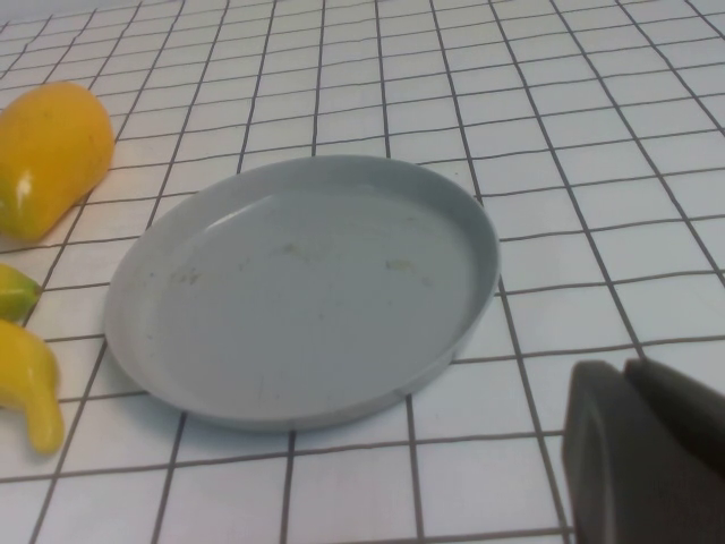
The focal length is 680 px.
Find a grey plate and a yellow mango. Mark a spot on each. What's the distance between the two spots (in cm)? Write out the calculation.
Grey plate: at (305, 283), depth ≈ 36.9 cm
Yellow mango: at (51, 158), depth ≈ 43.0 cm
Difference across the image ≈ 18.0 cm
Depth difference = 43.0 - 36.9 = 6.1 cm
Total distance = √(difference across the image² + depth difference²) = √(18.0² + 6.1²) = 19.0 cm
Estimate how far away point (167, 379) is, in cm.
32.7
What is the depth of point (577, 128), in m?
0.466
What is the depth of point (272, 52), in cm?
63.3
